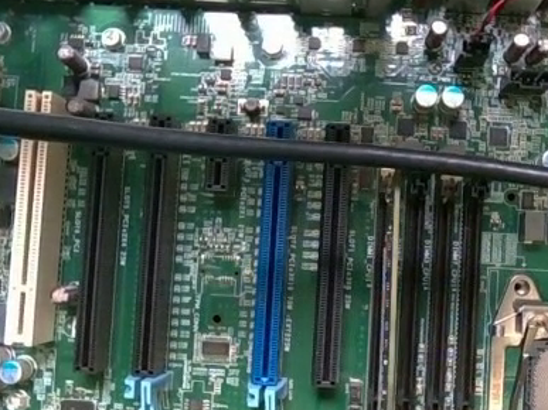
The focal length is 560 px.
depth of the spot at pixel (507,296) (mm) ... 186
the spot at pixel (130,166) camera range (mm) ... 208
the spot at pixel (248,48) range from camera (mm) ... 209
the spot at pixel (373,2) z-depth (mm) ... 204
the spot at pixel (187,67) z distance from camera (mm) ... 211
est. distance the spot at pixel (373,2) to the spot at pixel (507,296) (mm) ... 117
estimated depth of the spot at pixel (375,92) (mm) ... 202
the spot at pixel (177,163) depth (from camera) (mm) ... 206
